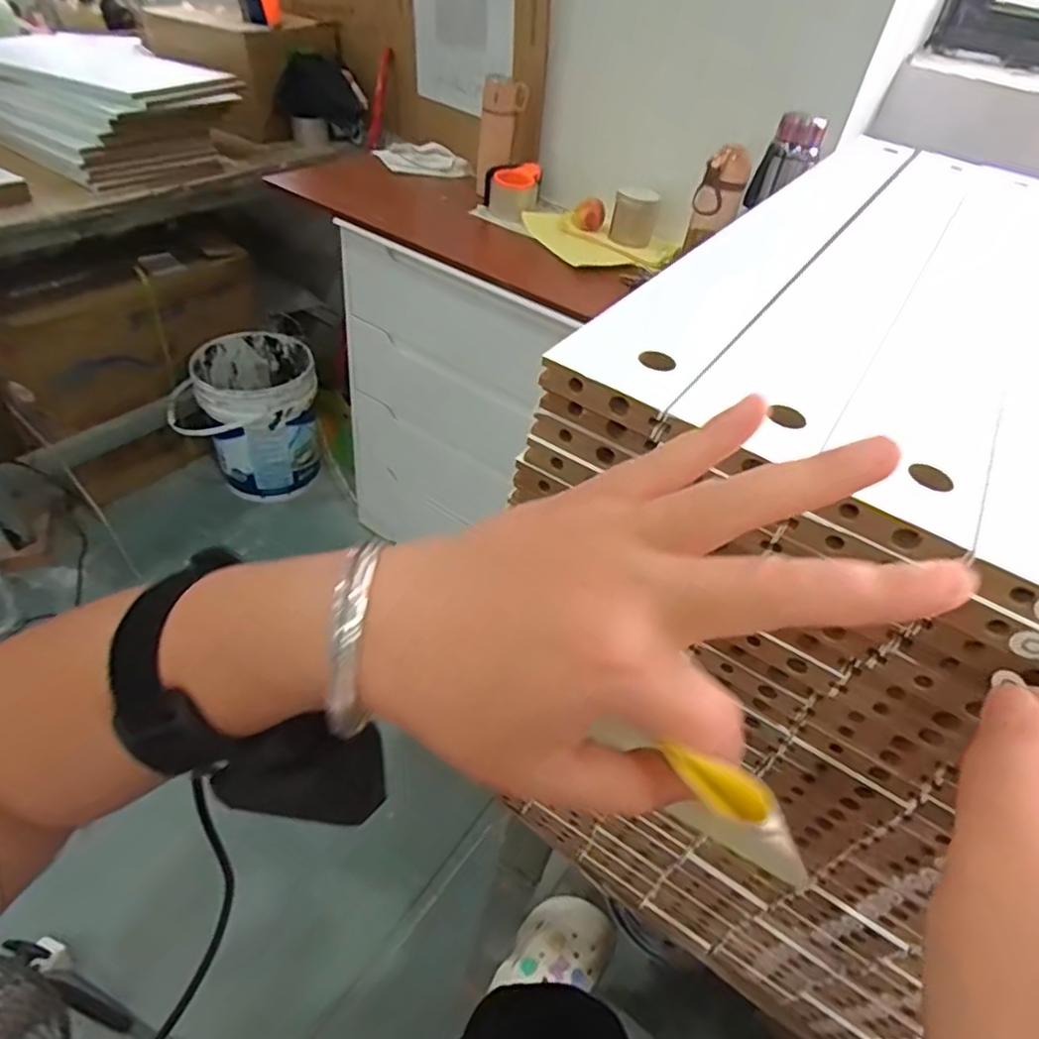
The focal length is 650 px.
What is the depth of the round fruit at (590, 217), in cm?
125.8
